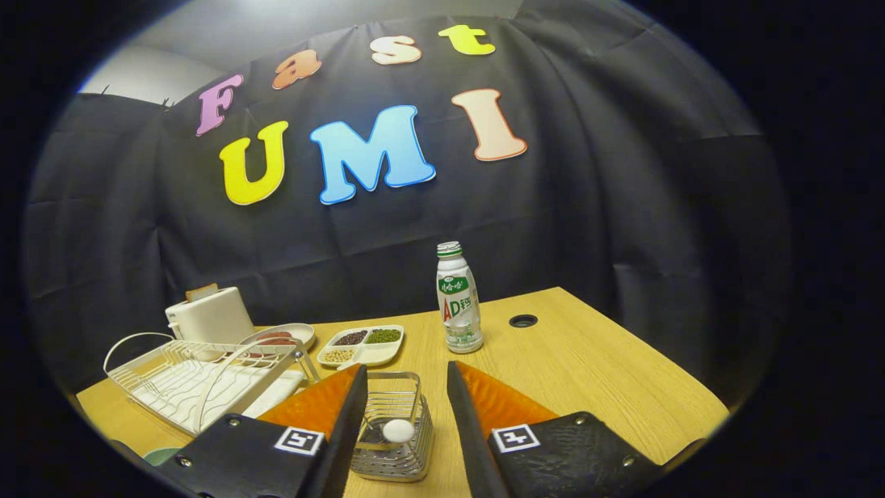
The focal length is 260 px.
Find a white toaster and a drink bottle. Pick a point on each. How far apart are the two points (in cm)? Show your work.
White toaster: at (210, 314), depth ≈ 47.6 cm
Drink bottle: at (459, 299), depth ≈ 37.3 cm
Gap in the image plane ≈ 54.1 cm
Depth gap = 47.6 - 37.3 = 10.3 cm
Straight-line distance = sqrt(gap in the image plane^2 + depth gap^2) = sqrt(54.1^2 + 10.3^2) = 55.1 cm
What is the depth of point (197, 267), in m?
0.77
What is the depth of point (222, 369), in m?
0.37
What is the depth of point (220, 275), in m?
0.77
